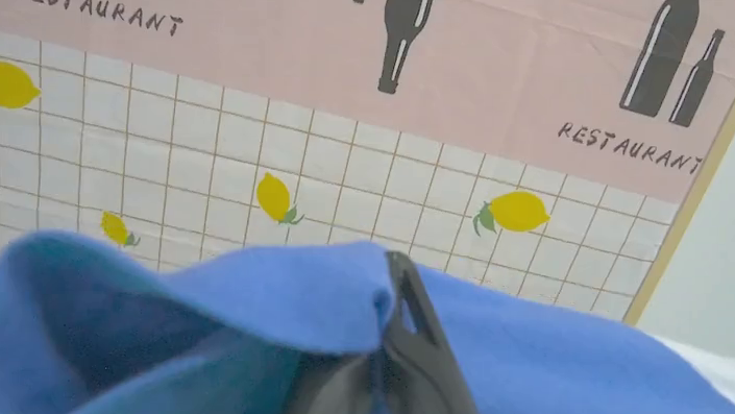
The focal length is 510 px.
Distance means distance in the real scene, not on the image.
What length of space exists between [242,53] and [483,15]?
0.833 ft

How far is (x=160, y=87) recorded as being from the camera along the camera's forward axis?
21.67 inches

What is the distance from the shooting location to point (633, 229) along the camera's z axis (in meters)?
0.616

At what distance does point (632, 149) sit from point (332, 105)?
344mm

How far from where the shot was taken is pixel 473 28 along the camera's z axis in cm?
54.1

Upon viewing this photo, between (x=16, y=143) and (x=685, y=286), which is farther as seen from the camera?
(x=685, y=286)

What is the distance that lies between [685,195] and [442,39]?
34.5 cm

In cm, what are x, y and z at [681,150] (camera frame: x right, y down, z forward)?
(36.0, -6.5, 58.8)

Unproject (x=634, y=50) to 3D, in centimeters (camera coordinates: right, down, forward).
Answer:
(28.5, -16.7, 55.2)

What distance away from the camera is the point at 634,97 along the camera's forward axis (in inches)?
22.37

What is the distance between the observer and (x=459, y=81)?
55.9 cm

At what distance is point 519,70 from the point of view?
557 millimetres

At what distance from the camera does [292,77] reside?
1.810ft

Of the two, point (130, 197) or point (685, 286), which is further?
point (685, 286)

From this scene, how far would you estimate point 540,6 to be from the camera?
0.537m

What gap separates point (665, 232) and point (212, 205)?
21.50 inches
